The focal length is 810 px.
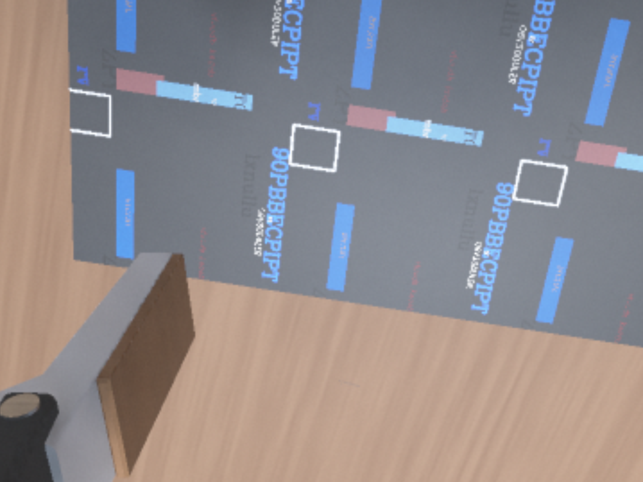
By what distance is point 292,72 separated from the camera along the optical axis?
212mm

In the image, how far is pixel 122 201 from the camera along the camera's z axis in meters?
0.24

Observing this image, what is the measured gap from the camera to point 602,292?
22.8cm

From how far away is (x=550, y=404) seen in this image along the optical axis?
260mm

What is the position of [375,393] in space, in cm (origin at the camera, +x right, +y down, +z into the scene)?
(1.8, 4.9, 26.8)

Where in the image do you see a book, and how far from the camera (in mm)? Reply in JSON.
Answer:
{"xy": [393, 83], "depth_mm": 209}

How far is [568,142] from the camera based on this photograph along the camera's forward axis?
209 millimetres

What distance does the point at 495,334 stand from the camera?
0.25 metres

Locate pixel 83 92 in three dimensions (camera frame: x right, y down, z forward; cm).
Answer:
(-6.4, -4.0, 22.4)

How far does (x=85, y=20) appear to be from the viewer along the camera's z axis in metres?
0.21

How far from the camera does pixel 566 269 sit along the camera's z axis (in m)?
0.23
